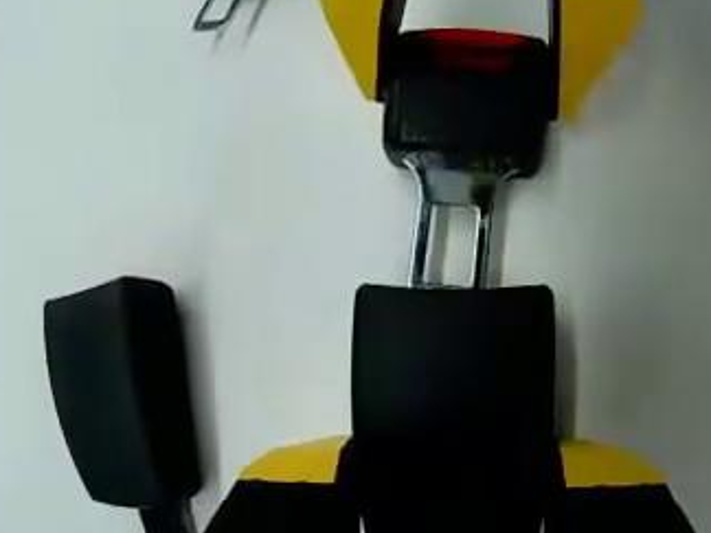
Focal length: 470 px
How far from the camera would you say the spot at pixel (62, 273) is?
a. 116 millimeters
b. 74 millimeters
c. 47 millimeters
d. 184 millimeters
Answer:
d
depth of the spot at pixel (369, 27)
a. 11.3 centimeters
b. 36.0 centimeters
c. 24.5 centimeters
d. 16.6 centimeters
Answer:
a
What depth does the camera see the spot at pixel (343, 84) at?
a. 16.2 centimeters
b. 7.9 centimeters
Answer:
a
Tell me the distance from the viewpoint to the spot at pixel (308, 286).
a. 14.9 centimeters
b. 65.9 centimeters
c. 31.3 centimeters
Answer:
a
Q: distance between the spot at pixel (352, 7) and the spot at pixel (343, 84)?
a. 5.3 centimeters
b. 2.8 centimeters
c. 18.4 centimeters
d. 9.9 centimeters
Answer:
a
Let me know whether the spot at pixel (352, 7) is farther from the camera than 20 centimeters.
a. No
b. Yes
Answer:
a
